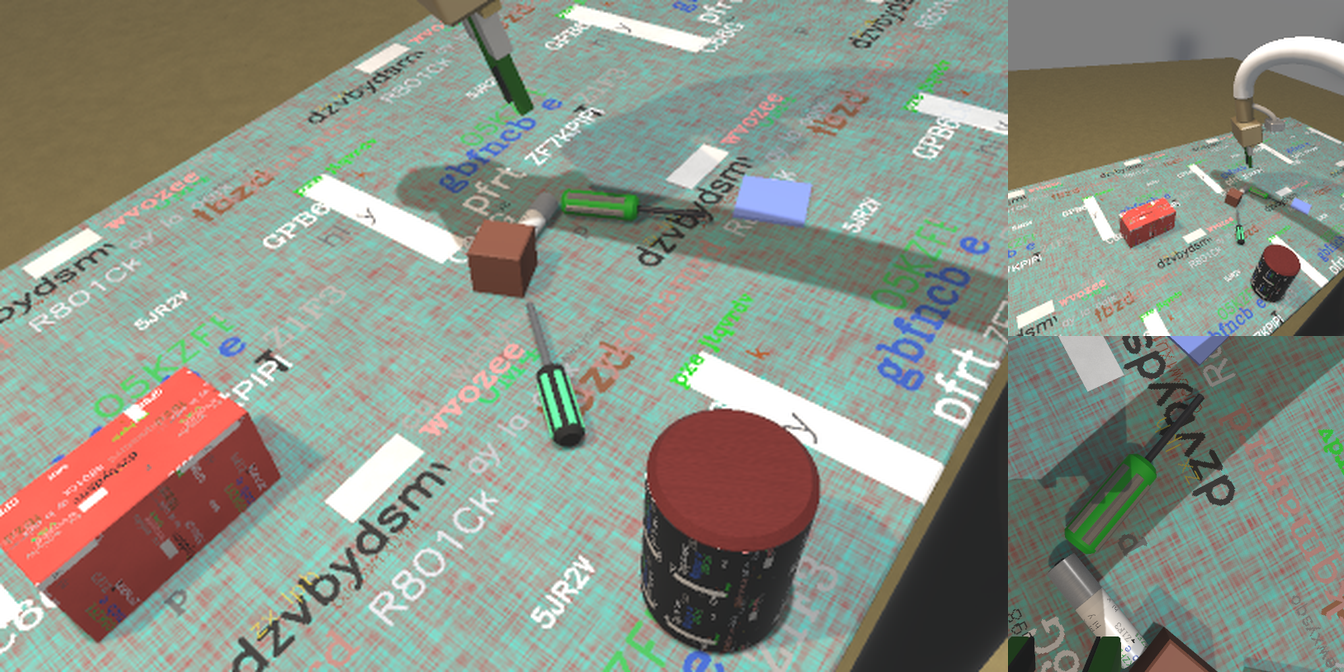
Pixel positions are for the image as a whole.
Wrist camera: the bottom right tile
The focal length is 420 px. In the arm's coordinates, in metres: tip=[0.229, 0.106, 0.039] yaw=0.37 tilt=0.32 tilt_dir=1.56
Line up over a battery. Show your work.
Battery: at (1096, 607)
Where the gripper would land: (1093, 610)
Gap right in the picture ≈ 0.002 m
Gap up in the picture ≈ 0.002 m
Picture right, in the arm's axes = (cos(yaw), sin(yaw)) = (cos(0.37), sin(0.37)) = (0.932, 0.362)
Picture up, in the arm's axes = (-sin(yaw), cos(yaw)) = (-0.362, 0.932)
Move = gap right · picture right + gap up · picture up = 0.002 · (0.932, 0.362) + 0.002 · (-0.362, 0.932) = (0.001, 0.003) m
Target = tip + move = (0.229, 0.106) + (0.001, 0.003) = (0.230, 0.109) m
Distance to move = √(0.001² + 0.003²) = 0.003 m
Lined up before moving (within 0.02 m)? 0.003 < 0.02, so yes
